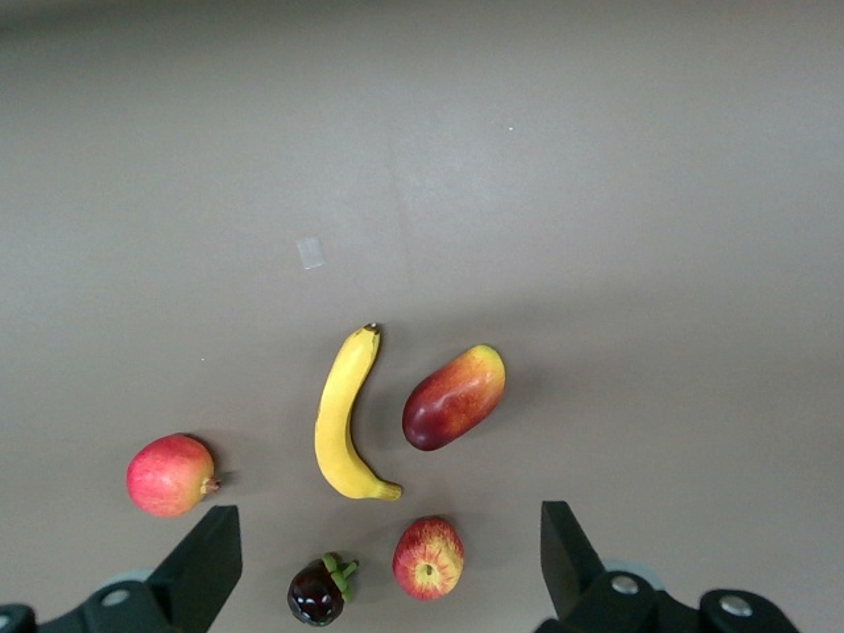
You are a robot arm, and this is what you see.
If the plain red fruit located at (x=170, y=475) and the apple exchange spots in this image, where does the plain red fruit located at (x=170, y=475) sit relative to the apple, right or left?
right
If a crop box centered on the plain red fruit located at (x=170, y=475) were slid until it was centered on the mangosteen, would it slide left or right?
right
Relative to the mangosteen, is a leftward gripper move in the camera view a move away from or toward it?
toward
